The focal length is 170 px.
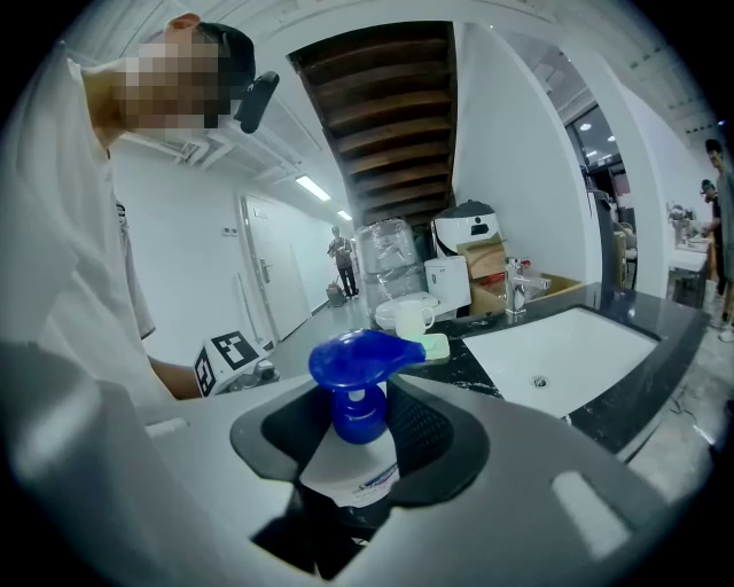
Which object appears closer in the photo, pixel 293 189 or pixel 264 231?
pixel 264 231

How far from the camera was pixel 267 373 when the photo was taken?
0.660 feet

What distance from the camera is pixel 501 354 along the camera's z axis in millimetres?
299

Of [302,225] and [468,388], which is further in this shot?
[302,225]

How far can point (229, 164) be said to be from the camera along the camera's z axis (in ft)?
5.15

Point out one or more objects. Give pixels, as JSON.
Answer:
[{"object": "soap dispenser", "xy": [358, 385]}]

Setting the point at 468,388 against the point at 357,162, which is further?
the point at 357,162

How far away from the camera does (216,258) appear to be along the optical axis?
1425mm

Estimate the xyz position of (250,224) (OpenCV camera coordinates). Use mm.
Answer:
(-1447, -839, 1905)

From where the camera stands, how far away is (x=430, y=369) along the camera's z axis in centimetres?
32.2

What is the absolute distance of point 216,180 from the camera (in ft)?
4.62

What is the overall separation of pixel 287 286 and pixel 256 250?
721 mm

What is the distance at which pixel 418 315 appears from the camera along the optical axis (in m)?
0.46

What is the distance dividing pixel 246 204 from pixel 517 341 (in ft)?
8.81

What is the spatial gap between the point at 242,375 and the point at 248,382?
0.47 inches

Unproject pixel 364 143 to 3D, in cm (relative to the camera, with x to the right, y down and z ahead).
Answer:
(-0.1, -141.7, 139.0)

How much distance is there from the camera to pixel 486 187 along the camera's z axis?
4.098 ft

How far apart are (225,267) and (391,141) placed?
7.040 feet
